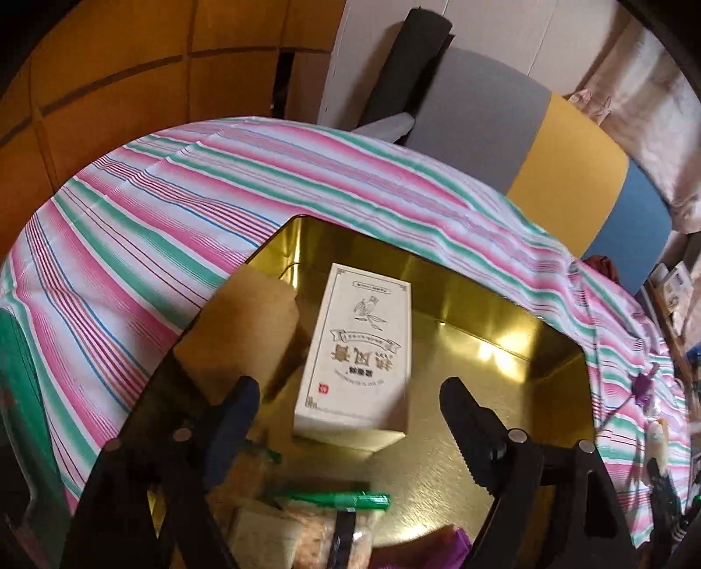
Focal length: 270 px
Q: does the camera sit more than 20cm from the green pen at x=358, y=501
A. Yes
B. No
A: B
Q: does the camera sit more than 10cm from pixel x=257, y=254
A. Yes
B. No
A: A
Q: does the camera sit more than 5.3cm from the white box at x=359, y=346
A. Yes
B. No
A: A
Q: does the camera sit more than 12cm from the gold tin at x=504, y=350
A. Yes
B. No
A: A
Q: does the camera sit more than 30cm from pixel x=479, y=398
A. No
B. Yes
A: A
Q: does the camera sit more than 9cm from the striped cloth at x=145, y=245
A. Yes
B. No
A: A
